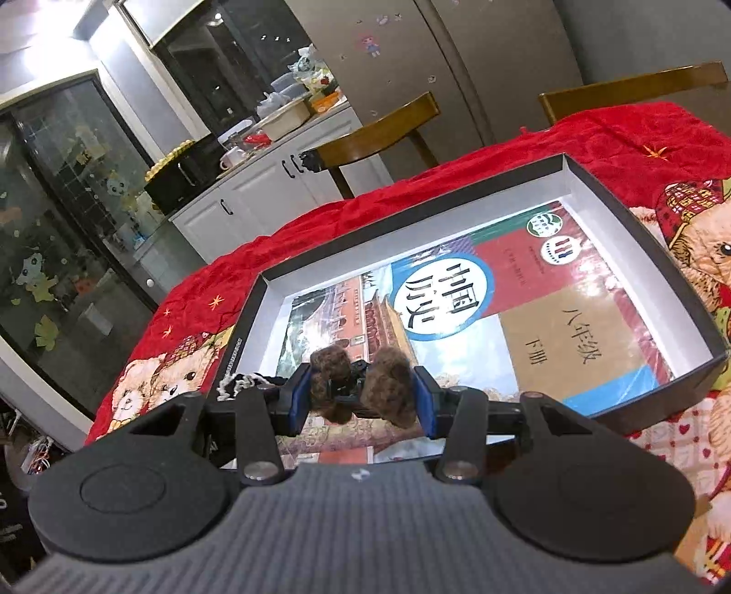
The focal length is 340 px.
Q: how far behind the Chinese history textbook at <461, 302>, depth-wise, is pixel <119, 195>? (in metres)
A: 1.447
Q: Estimate how far from the lens the brown fuzzy hair clip at <388, 393> is. (in metres)
A: 0.118
Q: Is the gap between the camera and pixel <410, 81> smaller than 2.4 m?
A: yes
Q: How far does pixel <596, 205> lie from the point of view of this shot? (in metres)
A: 0.203
Q: Given pixel <583, 218> and pixel <321, 283>, return the one farther from the camera.
A: pixel <321, 283>
